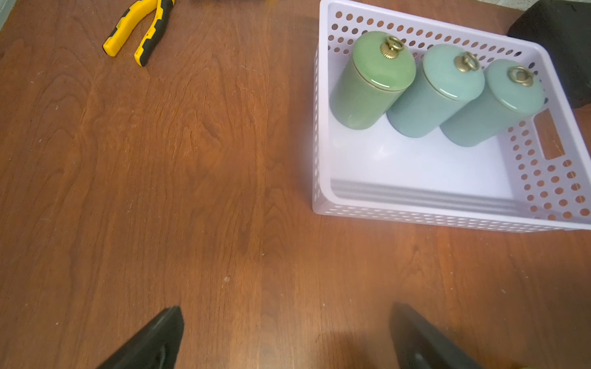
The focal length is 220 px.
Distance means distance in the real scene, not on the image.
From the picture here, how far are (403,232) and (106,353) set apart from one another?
1.122 feet

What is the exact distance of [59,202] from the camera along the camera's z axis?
231mm

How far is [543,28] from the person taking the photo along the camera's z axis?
16.47 inches

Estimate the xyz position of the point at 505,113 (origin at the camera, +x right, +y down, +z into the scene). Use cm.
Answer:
(26.3, -8.4, 29.2)

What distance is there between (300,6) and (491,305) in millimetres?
505

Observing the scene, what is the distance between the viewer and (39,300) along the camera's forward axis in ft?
0.67

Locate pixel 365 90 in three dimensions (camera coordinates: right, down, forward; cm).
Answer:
(8.2, -10.4, 26.9)

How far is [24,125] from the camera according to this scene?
0.812 feet

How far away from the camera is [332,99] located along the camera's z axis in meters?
0.32

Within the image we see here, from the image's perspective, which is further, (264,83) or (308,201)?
(264,83)

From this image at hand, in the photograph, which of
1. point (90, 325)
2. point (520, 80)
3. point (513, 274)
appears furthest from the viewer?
point (513, 274)

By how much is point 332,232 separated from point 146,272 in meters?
0.21

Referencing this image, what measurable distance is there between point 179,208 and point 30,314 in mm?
152

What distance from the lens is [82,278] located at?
215 mm

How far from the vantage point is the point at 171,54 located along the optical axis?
31.2 cm

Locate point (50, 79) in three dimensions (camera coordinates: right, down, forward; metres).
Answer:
(-0.303, -0.123, 0.269)

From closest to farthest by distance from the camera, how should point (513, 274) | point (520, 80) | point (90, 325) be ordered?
point (90, 325), point (520, 80), point (513, 274)

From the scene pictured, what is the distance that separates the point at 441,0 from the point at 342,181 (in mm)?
462

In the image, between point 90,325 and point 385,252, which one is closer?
point 90,325

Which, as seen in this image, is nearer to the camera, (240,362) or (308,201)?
(240,362)

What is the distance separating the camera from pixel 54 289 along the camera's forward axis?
20.8 cm

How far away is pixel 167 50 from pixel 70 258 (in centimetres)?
26.7

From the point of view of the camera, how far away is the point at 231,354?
0.22m
